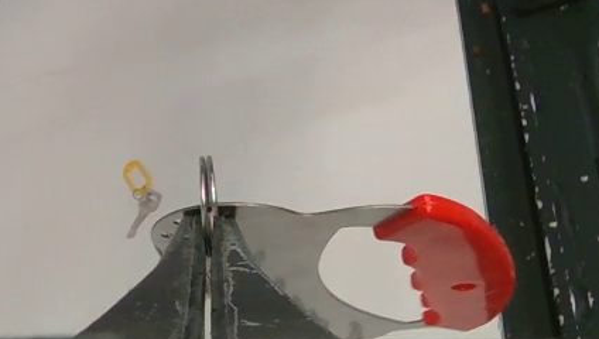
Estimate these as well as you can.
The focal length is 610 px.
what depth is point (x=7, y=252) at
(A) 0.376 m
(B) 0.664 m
B
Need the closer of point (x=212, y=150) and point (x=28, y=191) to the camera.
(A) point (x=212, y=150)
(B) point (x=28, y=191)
A
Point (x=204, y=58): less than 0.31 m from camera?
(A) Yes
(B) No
B
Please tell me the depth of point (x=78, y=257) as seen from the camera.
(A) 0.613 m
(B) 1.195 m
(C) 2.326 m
A
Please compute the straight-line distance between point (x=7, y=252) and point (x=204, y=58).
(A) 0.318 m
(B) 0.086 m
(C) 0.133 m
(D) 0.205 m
A
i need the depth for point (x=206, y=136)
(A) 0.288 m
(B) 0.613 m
B
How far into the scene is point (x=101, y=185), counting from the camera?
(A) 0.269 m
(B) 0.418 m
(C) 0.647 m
C
